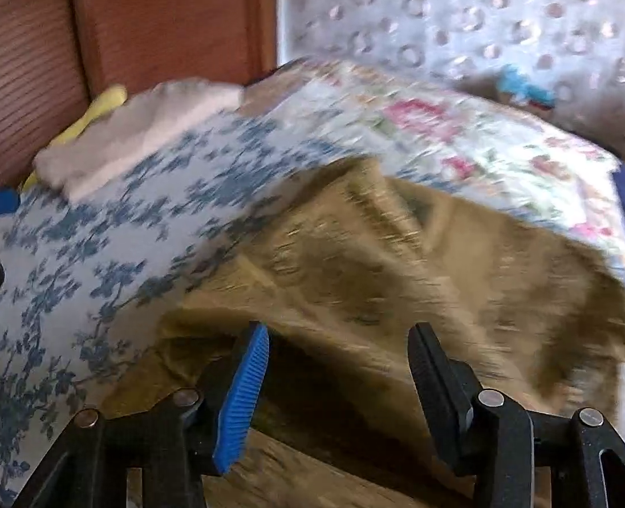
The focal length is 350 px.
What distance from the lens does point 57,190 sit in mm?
330

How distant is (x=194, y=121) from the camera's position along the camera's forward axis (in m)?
0.416

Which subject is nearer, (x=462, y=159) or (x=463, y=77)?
(x=462, y=159)

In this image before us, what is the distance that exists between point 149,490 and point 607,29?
218.5 cm

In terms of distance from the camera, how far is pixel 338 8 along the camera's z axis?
5.831 feet

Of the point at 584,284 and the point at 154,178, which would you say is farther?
the point at 154,178

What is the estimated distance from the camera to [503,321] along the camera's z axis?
0.225 metres

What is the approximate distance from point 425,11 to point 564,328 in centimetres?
197.2

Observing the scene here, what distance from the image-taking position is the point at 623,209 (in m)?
0.741

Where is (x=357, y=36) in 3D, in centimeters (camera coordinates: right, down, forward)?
(25.0, -130.4, 184.7)

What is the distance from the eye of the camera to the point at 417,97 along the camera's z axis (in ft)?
3.702

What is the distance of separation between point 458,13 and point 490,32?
7.79 inches

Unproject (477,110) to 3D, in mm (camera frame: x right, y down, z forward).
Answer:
(573, -508, 1093)

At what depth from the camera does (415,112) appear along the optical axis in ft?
3.399

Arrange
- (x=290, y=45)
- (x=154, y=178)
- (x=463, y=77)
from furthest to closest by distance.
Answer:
(x=290, y=45) > (x=463, y=77) > (x=154, y=178)

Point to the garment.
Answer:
(398, 253)

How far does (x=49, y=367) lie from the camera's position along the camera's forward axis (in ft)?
0.634

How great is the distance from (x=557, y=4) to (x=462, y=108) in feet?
3.403
